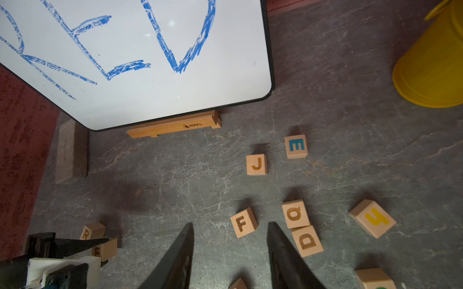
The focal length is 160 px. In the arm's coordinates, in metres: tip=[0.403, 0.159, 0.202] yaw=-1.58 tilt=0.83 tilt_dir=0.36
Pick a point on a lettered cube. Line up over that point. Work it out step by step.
Lettered cube: pixel (369, 214)
Where the gripper would land: (271, 208)
Gap right in the picture ~ 0.119 m
Gap up in the picture ~ 0.000 m
Picture right, in the arm's axes = (cos(yaw), sin(yaw)) = (cos(-1.58), sin(-1.58)) = (-0.009, -1.000)
Picture up, in the arm's axes = (-sin(yaw), cos(yaw)) = (1.000, -0.009)
Move = gap right * picture right + gap up * picture up = 0.119 * (-0.009, -1.000) + 0.000 * (1.000, -0.009) = (-0.001, -0.119) m
Target = tip + move = (0.403, 0.159) + (-0.001, -0.119) = (0.402, 0.040) m
Distance to move = sqrt((-0.001)**2 + (-0.119)**2) = 0.119 m
Lined up before moving (within 0.02 m)? 0.119 >= 0.02, so no
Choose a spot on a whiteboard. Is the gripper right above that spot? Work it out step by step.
Whiteboard: pixel (126, 61)
Where the gripper would land: (271, 208)
Gap right in the picture ~ -0.172 m
Gap up in the picture ~ 0.189 m
Picture right, in the arm's axes = (cos(yaw), sin(yaw)) = (cos(-1.58), sin(-1.58)) = (-0.009, -1.000)
Picture up, in the arm's axes = (-sin(yaw), cos(yaw)) = (1.000, -0.009)
Move = gap right * picture right + gap up * picture up = -0.172 * (-0.009, -1.000) + 0.189 * (1.000, -0.009) = (0.191, 0.170) m
Target = tip + move = (0.403, 0.159) + (0.191, 0.170) = (0.594, 0.329) m
Distance to move = sqrt(0.191**2 + 0.170**2) = 0.256 m
Lined up (within 0.02 m)? 0.256 >= 0.02, so no
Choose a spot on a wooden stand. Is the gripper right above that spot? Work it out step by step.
Wooden stand: pixel (203, 119)
Where the gripper would land: (271, 208)
Gap right in the picture ~ -0.094 m
Gap up in the picture ~ 0.131 m
Picture right, in the arm's axes = (cos(yaw), sin(yaw)) = (cos(-1.58), sin(-1.58)) = (-0.009, -1.000)
Picture up, in the arm's axes = (-sin(yaw), cos(yaw)) = (1.000, -0.009)
Move = gap right * picture right + gap up * picture up = -0.094 * (-0.009, -1.000) + 0.131 * (1.000, -0.009) = (0.132, 0.093) m
Target = tip + move = (0.403, 0.159) + (0.132, 0.093) = (0.535, 0.252) m
Distance to move = sqrt(0.132**2 + 0.093**2) = 0.161 m
Lined up (within 0.02 m)? 0.161 >= 0.02, so no
